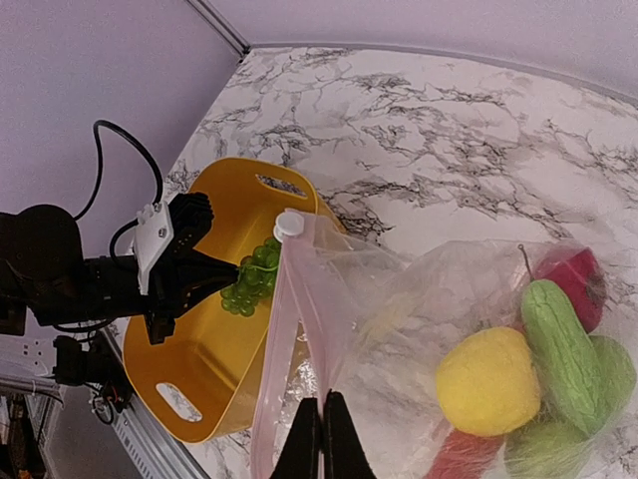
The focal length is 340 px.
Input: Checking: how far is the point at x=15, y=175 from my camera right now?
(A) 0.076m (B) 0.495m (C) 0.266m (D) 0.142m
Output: (B) 0.495m
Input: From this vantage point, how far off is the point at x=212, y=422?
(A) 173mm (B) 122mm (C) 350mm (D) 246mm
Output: (C) 350mm
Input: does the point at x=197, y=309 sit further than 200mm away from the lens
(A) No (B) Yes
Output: (B) Yes
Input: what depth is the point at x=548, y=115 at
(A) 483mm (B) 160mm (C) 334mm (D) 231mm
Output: (C) 334mm
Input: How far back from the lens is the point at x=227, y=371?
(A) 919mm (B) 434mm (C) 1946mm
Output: (B) 434mm
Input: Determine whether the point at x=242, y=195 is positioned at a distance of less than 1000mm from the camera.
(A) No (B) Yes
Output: (B) Yes
